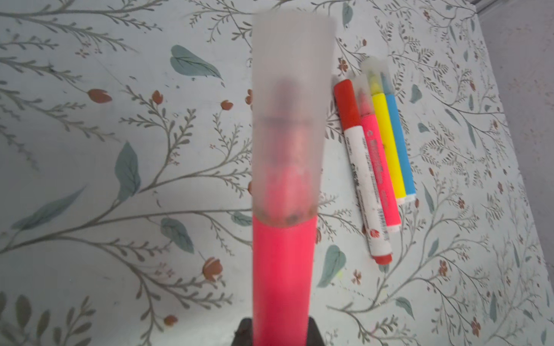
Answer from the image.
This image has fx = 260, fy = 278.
please estimate depth for the spot at pixel 51,173
Answer in cm. Roughly is fine. Say it as you would aloud.
Answer:
twelve centimetres
For this image, determine the depth of the spot at pixel 103,293. Answer in cm. Roughly is fine. Say it as you would aloud.
Answer:
twelve centimetres
Going by depth from the camera, is the spot at pixel 360,1 the nearer one relative to the spot at pixel 102,208? Reply YES or NO.
Answer:
NO
If I'm looking through this camera, how far away is the spot at pixel 496,186 (cm)? Roughly is fine. Say it as you would aloud.
Answer:
thirty-seven centimetres
How far would I have to move to get from the spot at pixel 123,84 to the spot at pixel 103,293 in a straight line (cm)? Roughly is fine. Say it as you would aloud.
Answer:
ten centimetres
For the log: distance between the spot at pixel 20,3 and the spot at pixel 360,1 (cm)? Roughly is fine. Say it as you would aloud.
Answer:
twenty-nine centimetres
How far is the spot at pixel 123,84 from where the picture was taken (cm)? Roughly is fine. Say it as you would aloud.
Answer:
fourteen centimetres
